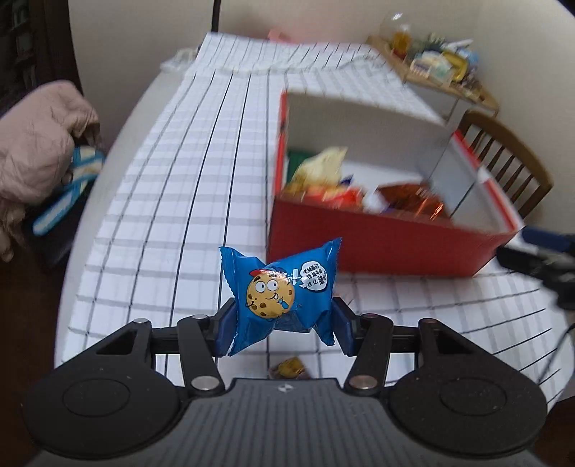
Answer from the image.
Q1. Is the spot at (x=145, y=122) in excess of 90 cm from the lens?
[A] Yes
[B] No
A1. B

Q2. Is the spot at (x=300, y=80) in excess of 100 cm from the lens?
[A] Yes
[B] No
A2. B

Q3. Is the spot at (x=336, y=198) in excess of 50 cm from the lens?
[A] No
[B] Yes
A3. A

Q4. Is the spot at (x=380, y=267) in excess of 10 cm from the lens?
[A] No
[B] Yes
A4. B

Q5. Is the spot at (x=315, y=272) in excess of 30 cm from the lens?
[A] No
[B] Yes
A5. A

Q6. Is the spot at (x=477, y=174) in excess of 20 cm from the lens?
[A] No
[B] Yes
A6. B

